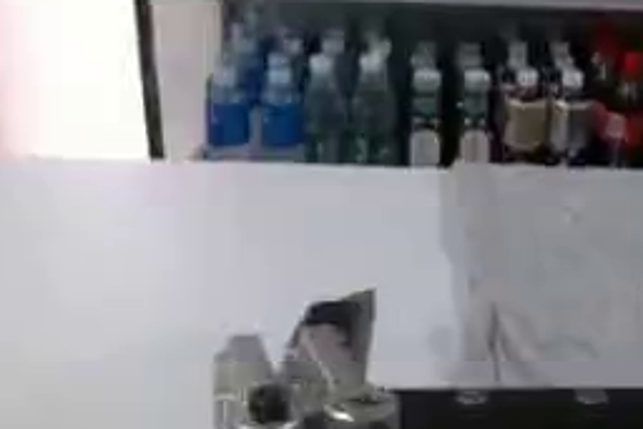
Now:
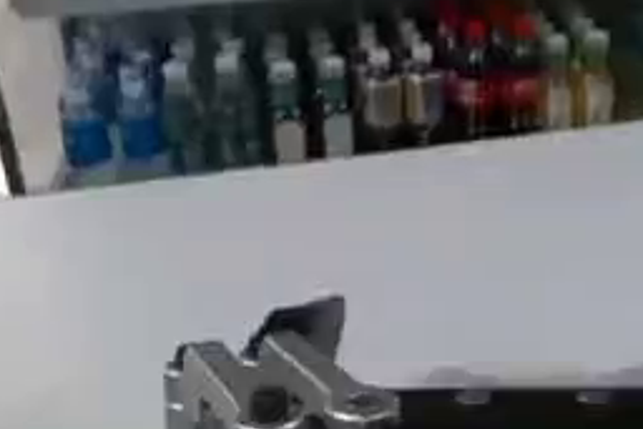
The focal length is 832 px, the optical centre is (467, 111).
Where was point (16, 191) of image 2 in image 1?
[155, 159]
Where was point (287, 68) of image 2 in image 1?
[432, 77]
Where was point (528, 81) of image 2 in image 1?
out of view
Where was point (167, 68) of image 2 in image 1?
[314, 61]
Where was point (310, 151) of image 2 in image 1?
[442, 162]
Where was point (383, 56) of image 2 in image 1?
[531, 77]
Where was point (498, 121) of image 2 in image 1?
out of view
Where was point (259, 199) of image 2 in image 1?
[378, 208]
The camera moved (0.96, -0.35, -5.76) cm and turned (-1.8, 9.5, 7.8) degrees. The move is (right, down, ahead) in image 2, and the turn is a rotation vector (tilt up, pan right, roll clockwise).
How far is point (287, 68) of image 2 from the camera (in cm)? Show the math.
In image 1: (432, 77)
Lens distortion: small
With the camera's turn undone = (432, 77) rotated by (1.8, -9.5, -7.8) degrees = (286, 65)
Parallax in y = 65 - 68 = -3 px, too small to triangulate
Estimated depth ≈ 123.8 cm
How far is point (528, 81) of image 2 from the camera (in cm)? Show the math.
In image 1: out of view, so can't triangulate
Estimated depth ≈ 133.2 cm
